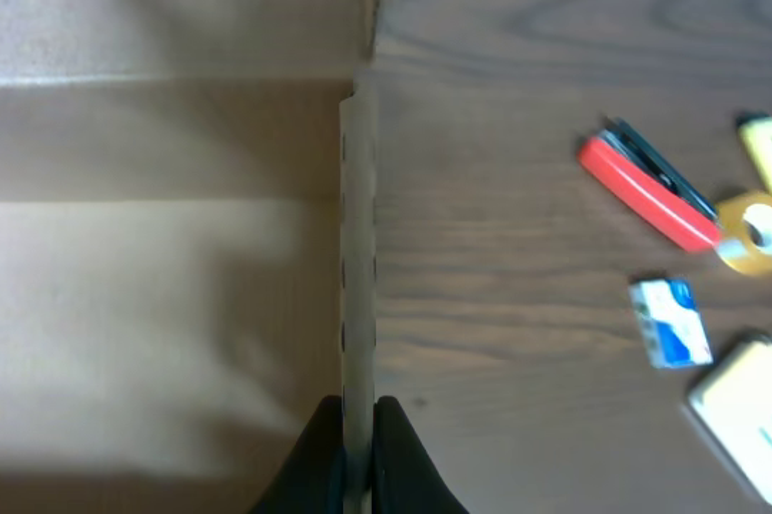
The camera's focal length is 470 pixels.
(1) Which side of the image is free of the yellow tape roll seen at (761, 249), right or left?
Solution: left
(2) If this photo were flipped top-to-bottom, on which side would the small blue-and-white box seen at (662, 297) appear, right or left?
Solution: right
(3) If this picture were projected onto a translucent screen, which side would the small blue-and-white box seen at (662, 297) be on for someone watching from behind it: right or left?
Solution: left
(4) To move the yellow tape roll to the centre of the picture, should it be slid right or left?
Solution: left
